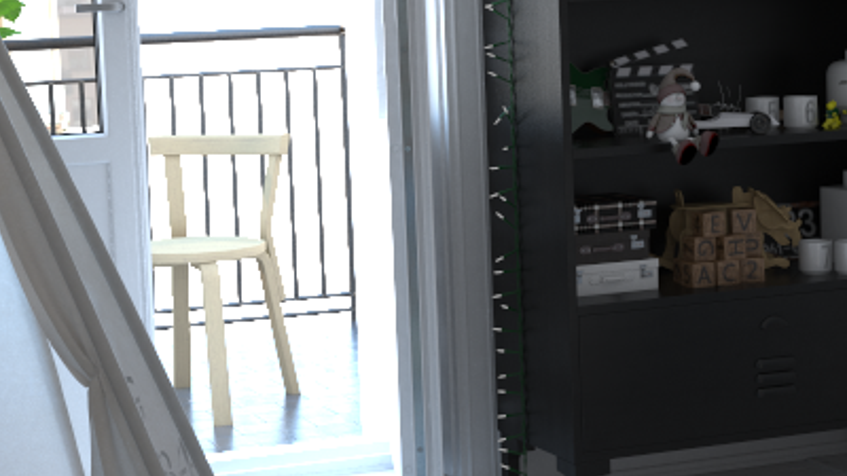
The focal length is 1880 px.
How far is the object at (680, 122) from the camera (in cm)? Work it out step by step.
Opposite edges: (683, 65), (682, 163)
Real size ~ 19.1 cm
Apparent size = sqrt((683 - 682)**2 + (163 - 65)**2) = 98 px
Distance = focal length * real size / apparent size = 1880 * 19.1 / 98 = 366.4 cm
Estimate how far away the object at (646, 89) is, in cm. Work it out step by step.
Opposite edges: (609, 110), (699, 84)
Real size ~ 19.7 cm
Apparent size = sqrt((699 - 609)**2 + (110 - 84)**2) = 94 px
Distance = focal length * real size / apparent size = 1880 * 19.7 / 94 = 394.0 cm
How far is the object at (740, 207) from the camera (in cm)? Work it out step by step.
Opposite edges: (668, 226), (803, 227)
Real size ~ 28.5 cm
Apparent size = sqrt((803 - 668)**2 + (227 - 226)**2) = 135 px
Distance = focal length * real size / apparent size = 1880 * 28.5 / 135 = 396.9 cm
